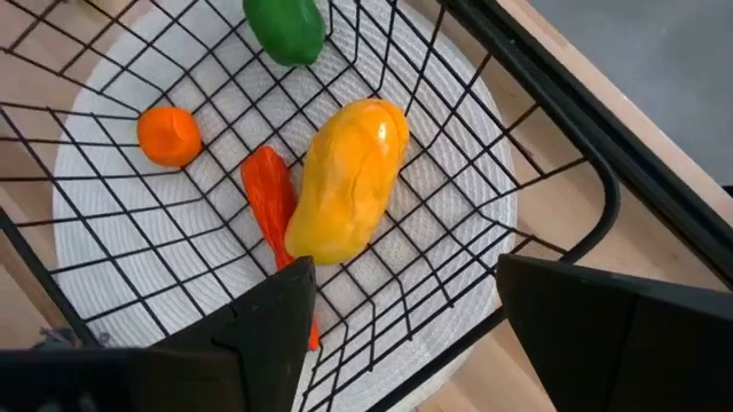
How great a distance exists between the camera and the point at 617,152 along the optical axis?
0.255 meters

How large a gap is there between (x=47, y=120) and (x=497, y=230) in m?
0.384

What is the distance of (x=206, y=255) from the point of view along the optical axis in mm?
295

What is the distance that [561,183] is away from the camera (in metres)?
0.268

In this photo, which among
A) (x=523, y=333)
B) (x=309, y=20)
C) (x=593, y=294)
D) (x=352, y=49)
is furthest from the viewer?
(x=352, y=49)

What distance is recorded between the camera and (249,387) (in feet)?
0.203

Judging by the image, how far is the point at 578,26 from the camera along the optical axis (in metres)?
0.301

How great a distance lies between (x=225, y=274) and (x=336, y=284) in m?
0.090

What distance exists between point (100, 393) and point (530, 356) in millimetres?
87

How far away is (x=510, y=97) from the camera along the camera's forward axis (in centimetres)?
27.2

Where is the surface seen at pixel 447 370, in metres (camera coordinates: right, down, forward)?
(0.055, 0.120, 0.273)

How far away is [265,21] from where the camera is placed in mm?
248

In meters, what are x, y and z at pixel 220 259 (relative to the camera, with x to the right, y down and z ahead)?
(-0.120, 0.041, 0.294)

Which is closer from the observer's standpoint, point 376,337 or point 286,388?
point 286,388

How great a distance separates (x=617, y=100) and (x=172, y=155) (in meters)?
0.324

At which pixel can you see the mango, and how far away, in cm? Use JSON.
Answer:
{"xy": [343, 181], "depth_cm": 22.7}

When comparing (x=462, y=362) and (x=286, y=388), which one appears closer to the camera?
(x=286, y=388)

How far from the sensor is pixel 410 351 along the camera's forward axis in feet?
0.906
